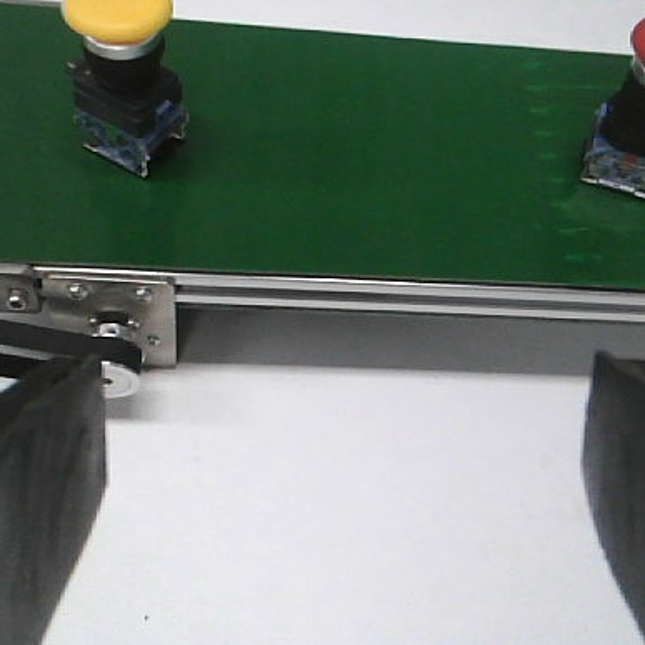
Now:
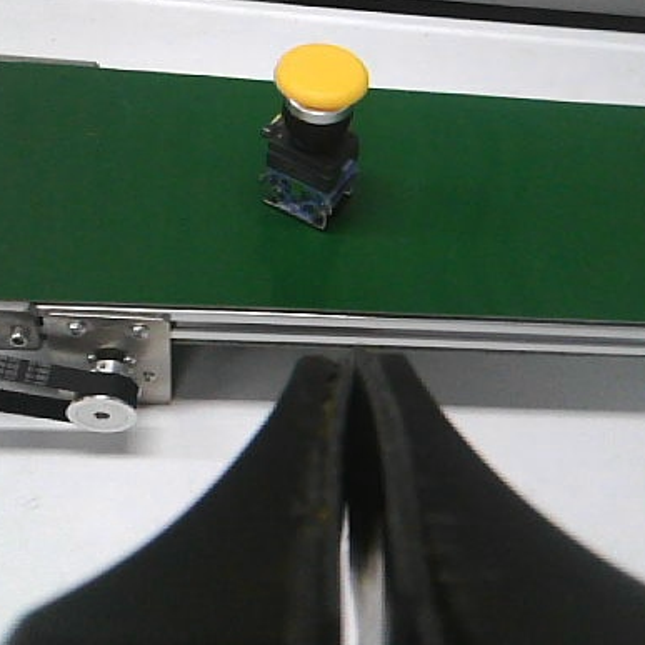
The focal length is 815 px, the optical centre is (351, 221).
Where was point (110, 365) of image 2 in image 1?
[113, 329]
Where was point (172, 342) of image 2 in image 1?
[177, 306]
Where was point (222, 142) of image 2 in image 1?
[228, 93]
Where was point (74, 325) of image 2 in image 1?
[74, 288]
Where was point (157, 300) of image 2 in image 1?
[160, 263]
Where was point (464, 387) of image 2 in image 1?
[478, 351]
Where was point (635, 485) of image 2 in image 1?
out of view
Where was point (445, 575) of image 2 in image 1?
on the gripper
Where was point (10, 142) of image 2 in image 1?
[5, 92]
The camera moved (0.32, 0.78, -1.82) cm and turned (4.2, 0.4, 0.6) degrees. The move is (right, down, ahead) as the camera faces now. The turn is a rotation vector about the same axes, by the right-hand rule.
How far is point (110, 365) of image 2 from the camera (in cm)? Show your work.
In image 1: (113, 329)
Lens distortion: small
Without the rotation = (113, 329) rotated by (-4.2, -0.4, -0.6) degrees = (105, 393)
Disparity in y = 393 − 365 = 28 px
Pixels from centre = 393 − 221 = 172 px
Depth = (focal length × move down − pixels from centre × move ahead) / disparity = (815 × 0.78 − 172 × (-1.82)) / 28 = (635.7 − (-313.04)) / 28 = 948.74 / 28 = 33.9 cm
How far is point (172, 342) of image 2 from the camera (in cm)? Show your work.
In image 1: (177, 306)
Lens distortion: small
Without the rotation = (177, 306) rotated by (-4.2, -0.4, -0.6) degrees = (170, 369)
Disparity in y = 369 − 342 = 27 px
Pixels from centre = 369 − 221 = 148 px
Depth = (focal length × move down − pixels from centre × move ahead) / disparity = (815 × 0.78 − 148 × (-1.82)) / 27 = (635.7 − (-269.36)) / 27 = 905.06 / 27 = 33.5 cm
